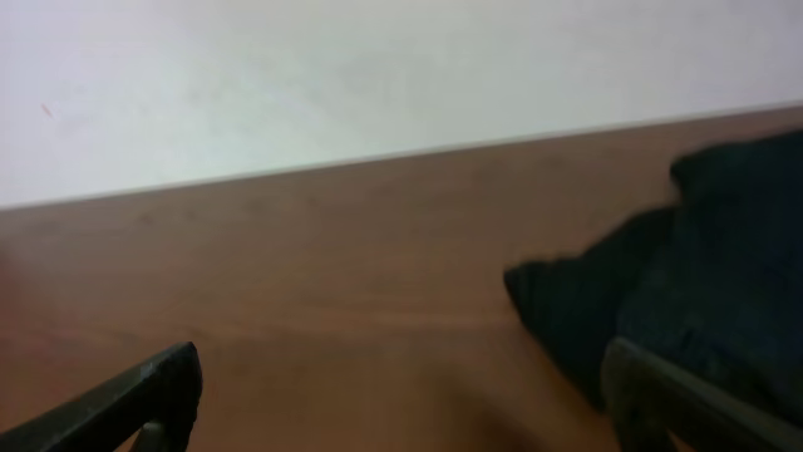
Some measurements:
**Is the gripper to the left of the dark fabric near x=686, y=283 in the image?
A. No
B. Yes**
B. Yes

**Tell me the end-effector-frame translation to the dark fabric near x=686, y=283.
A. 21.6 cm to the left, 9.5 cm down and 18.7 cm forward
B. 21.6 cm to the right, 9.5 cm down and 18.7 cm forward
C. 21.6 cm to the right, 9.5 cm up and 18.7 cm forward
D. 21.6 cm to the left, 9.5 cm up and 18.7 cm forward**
B. 21.6 cm to the right, 9.5 cm down and 18.7 cm forward

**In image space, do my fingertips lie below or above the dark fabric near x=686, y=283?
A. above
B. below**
B. below

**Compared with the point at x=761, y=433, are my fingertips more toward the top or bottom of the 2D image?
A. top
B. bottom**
A. top

